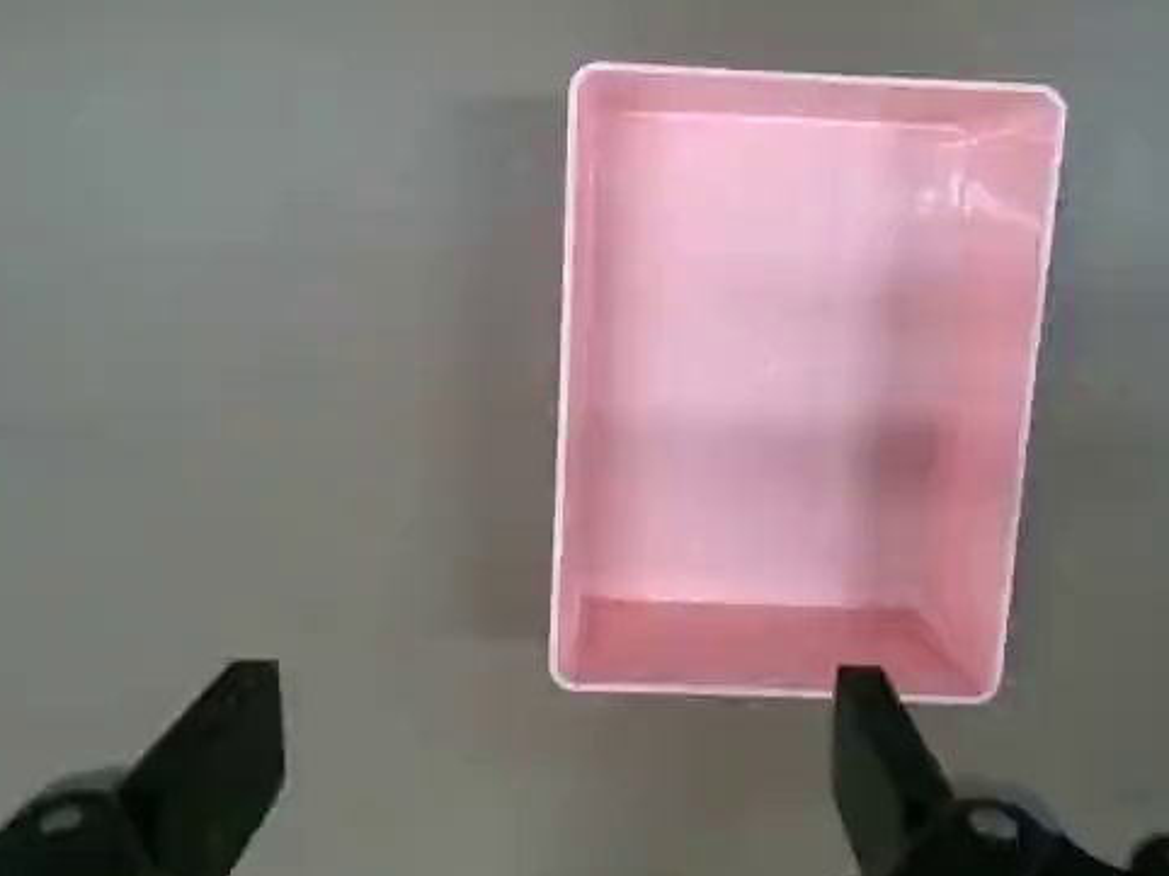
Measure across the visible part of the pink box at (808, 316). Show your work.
True size: about 32.8 cm
Opposite edges: (795, 695), (817, 77)
Apparent size = sqrt((817 - 795)^2 + (695 - 77)^2) = 618 px
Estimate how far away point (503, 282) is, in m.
0.561
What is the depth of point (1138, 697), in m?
0.609
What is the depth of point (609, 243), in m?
0.559
